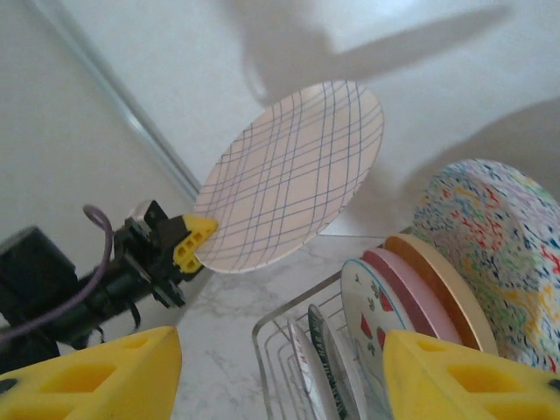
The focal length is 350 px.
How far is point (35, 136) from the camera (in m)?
0.670
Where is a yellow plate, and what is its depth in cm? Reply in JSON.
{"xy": [426, 262], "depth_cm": 34.0}
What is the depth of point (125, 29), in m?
0.617
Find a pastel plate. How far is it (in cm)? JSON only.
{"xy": [283, 181], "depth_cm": 36.1}
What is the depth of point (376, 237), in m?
0.695
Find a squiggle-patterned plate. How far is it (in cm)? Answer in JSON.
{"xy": [488, 218], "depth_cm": 37.4}
